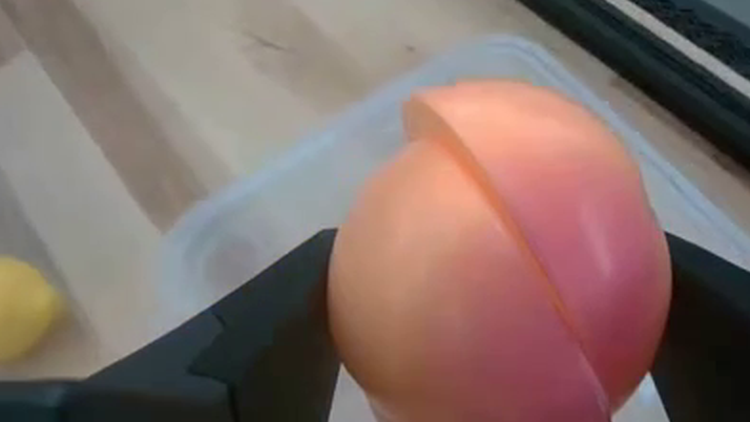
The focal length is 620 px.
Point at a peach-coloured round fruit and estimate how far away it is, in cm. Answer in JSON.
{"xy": [499, 275], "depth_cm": 7.3}
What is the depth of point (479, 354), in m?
0.072
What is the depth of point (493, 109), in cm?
8.5
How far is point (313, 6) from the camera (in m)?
0.361
